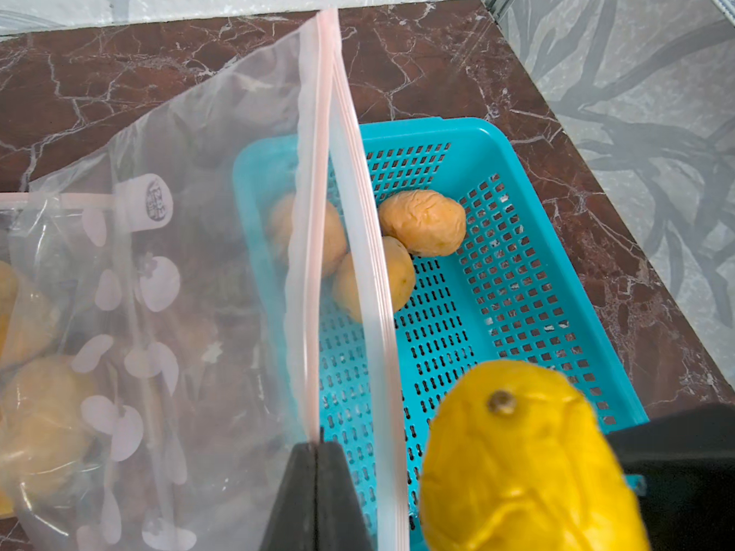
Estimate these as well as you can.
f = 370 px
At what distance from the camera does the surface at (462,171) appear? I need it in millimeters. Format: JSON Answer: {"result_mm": 390}
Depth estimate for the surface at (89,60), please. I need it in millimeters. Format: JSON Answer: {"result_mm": 344}
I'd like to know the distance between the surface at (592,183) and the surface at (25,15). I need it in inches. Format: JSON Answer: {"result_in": 28.9}
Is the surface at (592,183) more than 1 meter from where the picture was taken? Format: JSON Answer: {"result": false}
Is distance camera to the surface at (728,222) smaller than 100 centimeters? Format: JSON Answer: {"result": true}
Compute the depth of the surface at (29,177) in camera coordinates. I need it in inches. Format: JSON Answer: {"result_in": 11.5}
